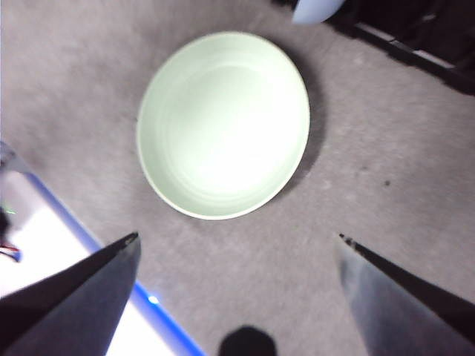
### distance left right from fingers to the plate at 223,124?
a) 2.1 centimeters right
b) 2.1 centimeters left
b)

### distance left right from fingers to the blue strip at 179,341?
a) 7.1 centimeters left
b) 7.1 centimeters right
a)

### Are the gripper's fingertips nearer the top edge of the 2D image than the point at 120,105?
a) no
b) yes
a)

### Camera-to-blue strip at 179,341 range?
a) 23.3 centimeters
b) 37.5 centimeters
b)

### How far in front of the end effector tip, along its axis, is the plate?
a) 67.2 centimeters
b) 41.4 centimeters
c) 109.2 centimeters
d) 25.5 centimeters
d)

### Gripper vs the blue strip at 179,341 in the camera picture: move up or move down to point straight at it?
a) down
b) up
a)

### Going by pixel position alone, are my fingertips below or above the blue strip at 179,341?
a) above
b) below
a)

